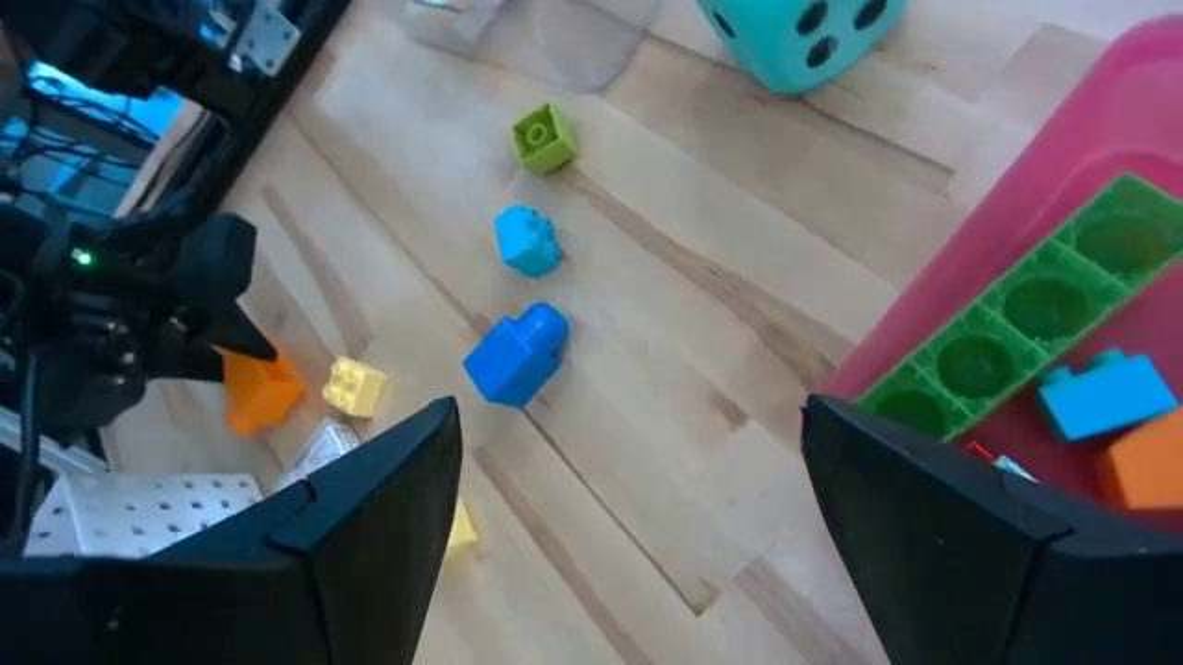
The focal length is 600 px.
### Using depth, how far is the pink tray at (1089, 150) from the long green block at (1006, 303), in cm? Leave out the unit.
8.4

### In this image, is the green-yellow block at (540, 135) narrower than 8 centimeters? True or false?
True

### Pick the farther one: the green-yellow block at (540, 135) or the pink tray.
green-yellow block

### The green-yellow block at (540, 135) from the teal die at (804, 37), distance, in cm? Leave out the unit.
16.7

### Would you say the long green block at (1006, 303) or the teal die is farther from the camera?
teal die

